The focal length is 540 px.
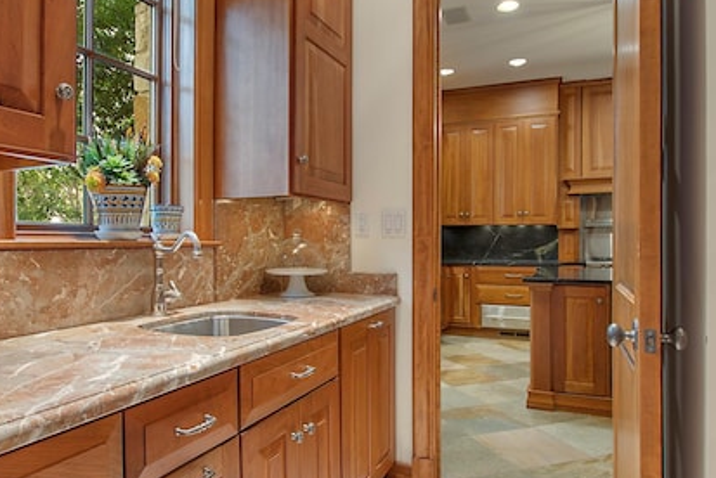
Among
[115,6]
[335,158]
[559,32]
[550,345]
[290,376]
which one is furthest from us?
[559,32]

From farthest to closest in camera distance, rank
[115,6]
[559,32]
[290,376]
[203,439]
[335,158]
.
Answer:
1. [559,32]
2. [335,158]
3. [115,6]
4. [290,376]
5. [203,439]

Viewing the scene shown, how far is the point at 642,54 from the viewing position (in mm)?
1319

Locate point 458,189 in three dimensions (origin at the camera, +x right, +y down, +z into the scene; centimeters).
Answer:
(114, -57, 619)

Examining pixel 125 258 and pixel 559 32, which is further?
pixel 559 32

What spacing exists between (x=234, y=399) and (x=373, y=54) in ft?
5.96

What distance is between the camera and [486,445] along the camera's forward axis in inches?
118

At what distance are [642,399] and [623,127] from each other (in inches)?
34.1

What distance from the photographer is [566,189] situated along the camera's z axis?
5873 mm

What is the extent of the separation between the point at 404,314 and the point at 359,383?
0.51 m

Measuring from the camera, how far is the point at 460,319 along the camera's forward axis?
242 inches

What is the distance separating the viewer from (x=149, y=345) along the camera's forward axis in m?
1.34

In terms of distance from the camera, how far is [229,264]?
2321mm

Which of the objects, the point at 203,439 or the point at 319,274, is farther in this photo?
the point at 319,274

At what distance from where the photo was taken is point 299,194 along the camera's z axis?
2.14 meters

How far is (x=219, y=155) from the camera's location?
221cm

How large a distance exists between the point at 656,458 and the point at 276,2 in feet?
6.39

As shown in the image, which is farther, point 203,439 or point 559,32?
point 559,32

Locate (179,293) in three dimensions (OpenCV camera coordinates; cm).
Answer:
(-67, 20, 197)

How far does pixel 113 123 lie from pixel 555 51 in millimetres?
4251

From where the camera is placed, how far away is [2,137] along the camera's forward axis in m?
1.01

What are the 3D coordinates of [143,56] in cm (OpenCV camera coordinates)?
(-86, -72, 208)

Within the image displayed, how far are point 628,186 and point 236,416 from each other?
1266mm
